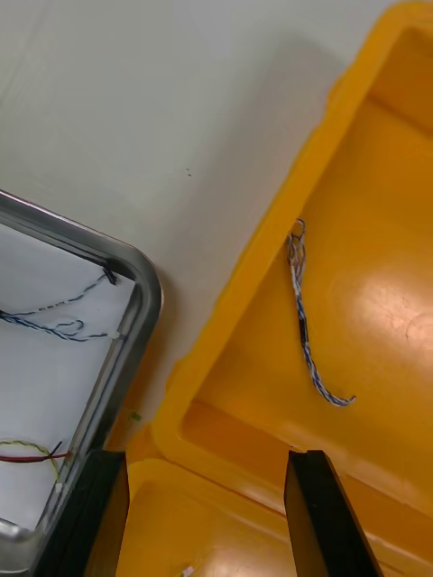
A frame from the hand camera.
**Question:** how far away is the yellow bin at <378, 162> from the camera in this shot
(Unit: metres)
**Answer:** 0.273

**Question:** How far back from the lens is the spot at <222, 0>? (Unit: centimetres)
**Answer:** 25.4

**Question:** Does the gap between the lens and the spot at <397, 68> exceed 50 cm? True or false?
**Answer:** False.

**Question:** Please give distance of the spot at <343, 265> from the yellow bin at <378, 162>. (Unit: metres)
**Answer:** 0.084

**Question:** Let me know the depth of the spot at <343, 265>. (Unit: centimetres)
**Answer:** 27.7

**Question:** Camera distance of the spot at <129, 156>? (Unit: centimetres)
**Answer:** 25.8

